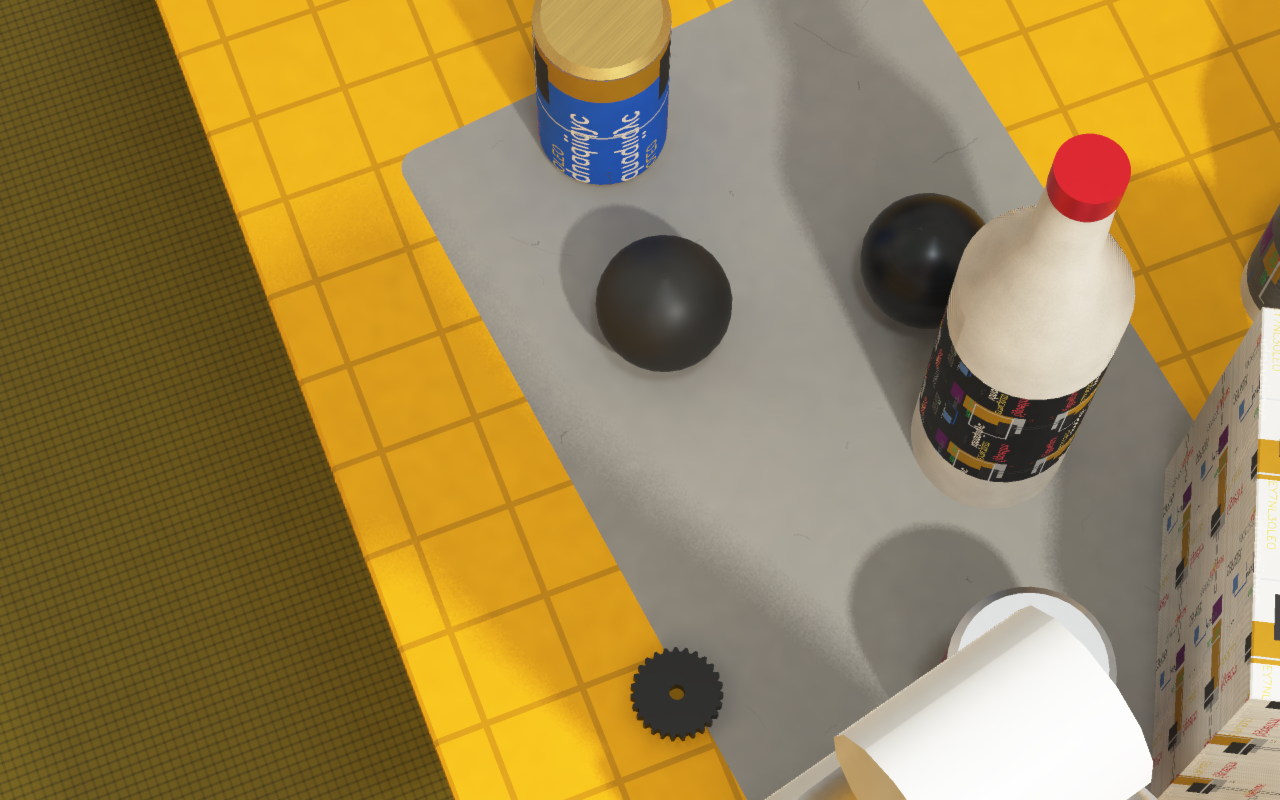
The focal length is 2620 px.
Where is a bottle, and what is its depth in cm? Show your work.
Location: (1027, 334)
Endpoints: (951, 292), (1116, 347)
Apparent size = sqrt((1116 - 951)**2 + (347 - 292)**2) = 174 px
Physical size ~ 7.3 cm
Distance = focal length * physical size / apparent size = 2620 * 7.3 / 174 = 109.9 cm
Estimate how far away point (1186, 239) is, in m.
1.329
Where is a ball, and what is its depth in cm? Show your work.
Location: (663, 303)
Endpoints: (664, 235), (664, 371)
Apparent size = 371 - 235 = 136 px
Physical size ~ 6.5 cm
Distance = focal length * physical size / apparent size = 2620 * 6.5 / 136 = 125.2 cm
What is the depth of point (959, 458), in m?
1.228
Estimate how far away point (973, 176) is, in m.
1.340
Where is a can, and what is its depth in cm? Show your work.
Location: (602, 85)
Endpoints: (536, 93), (668, 93)
Apparent size = 668 - 536 = 132 px
Physical size ~ 6.4 cm
Distance = focal length * physical size / apparent size = 2620 * 6.4 / 132 = 127.0 cm
